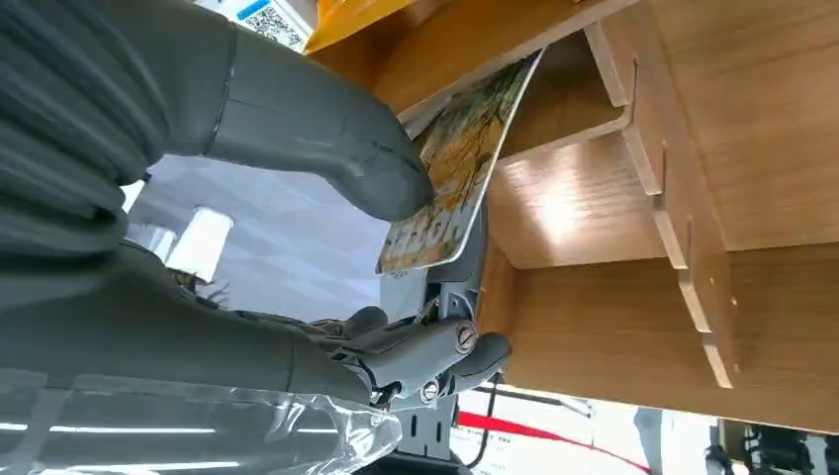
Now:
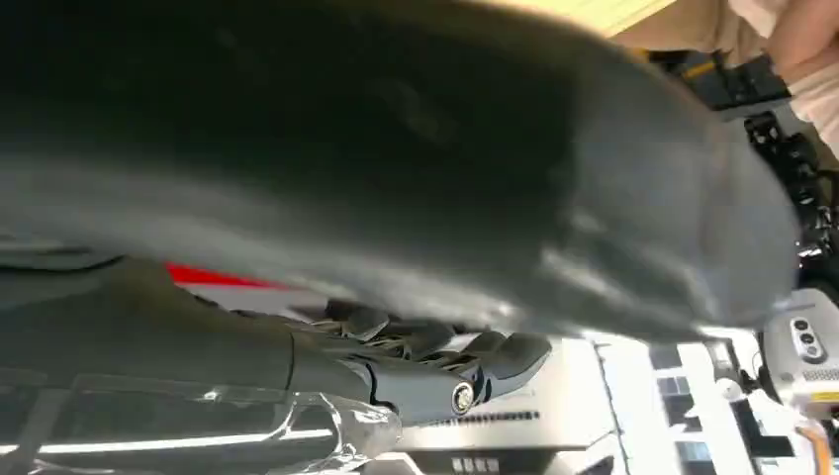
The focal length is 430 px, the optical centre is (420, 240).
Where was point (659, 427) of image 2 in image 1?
out of view
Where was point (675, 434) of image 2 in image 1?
out of view
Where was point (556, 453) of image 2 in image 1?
out of view
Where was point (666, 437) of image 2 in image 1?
out of view
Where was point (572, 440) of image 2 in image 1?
out of view
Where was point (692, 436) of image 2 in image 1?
out of view
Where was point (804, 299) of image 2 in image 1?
out of view
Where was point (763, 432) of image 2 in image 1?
out of view
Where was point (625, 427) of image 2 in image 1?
out of view
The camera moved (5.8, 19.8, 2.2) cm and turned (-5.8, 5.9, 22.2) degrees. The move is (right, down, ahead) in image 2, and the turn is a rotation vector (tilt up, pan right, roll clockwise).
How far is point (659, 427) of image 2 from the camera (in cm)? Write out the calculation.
Match in image 1: out of view, so can't triangulate
Depth by eye ≈ 490.5 cm
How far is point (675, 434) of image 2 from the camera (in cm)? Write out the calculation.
Match in image 1: out of view, so can't triangulate
Depth by eye ≈ 479.9 cm
